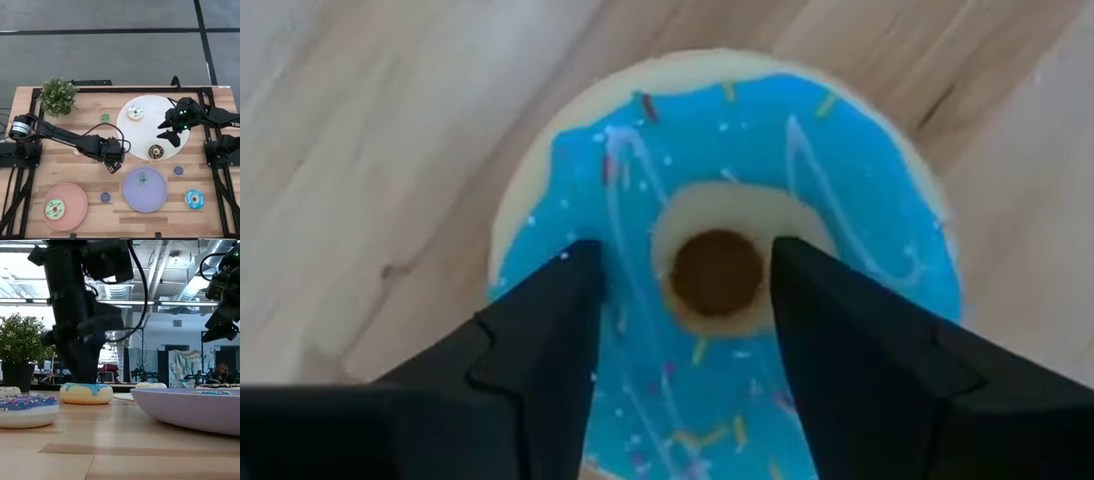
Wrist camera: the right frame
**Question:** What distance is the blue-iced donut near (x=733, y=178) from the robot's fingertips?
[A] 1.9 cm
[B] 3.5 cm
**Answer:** [A] 1.9 cm

